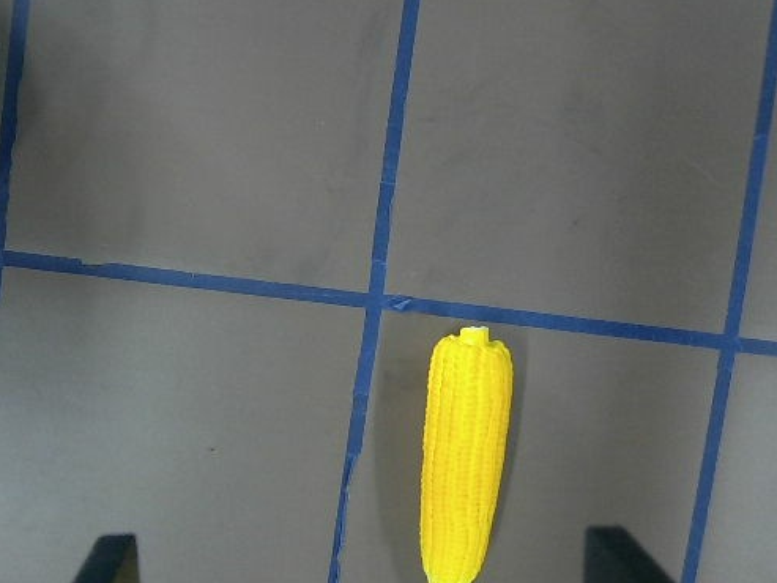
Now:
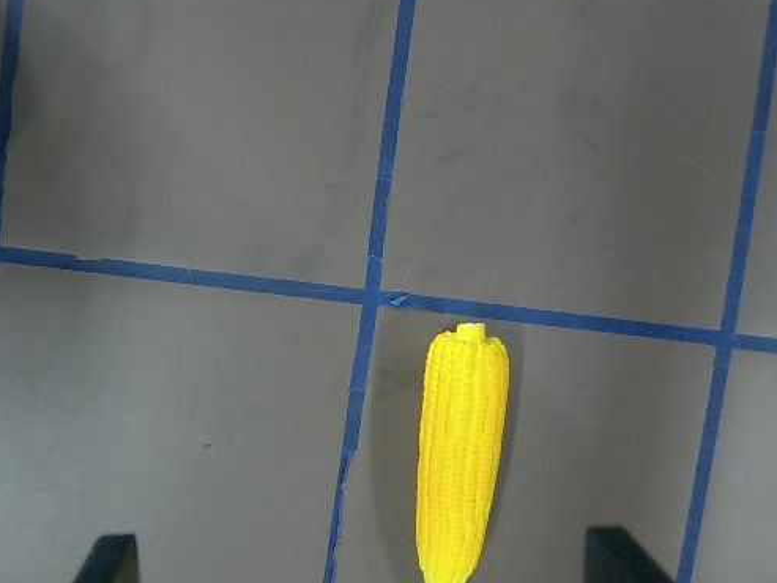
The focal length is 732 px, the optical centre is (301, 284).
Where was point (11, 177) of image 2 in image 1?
[16, 181]
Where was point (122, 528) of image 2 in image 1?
[123, 529]
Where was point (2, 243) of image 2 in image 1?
[7, 247]
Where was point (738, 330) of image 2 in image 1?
[741, 333]
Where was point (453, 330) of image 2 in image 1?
[456, 333]
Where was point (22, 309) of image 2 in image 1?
[27, 313]
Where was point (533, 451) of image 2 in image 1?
[536, 454]
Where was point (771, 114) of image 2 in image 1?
[773, 118]
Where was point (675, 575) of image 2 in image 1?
[678, 577]
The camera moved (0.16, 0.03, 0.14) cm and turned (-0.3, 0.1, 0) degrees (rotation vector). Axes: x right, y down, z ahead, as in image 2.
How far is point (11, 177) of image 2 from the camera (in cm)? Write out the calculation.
In image 1: (16, 181)
Lens distortion: small
With the camera's turn undone = (16, 181) rotated by (0.3, -0.1, 0) degrees = (14, 177)
Shift in x = 14 - 11 = 3 px, too small to triangulate
Estimated depth ≈ 45.8 cm
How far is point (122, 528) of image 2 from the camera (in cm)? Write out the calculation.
In image 1: (123, 529)
Lens distortion: small
With the camera's turn undone = (123, 529) rotated by (0.3, -0.1, 0) degrees = (122, 525)
Shift in y = 525 - 528 = -3 px, too small to triangulate
Estimated depth ≈ 47.8 cm
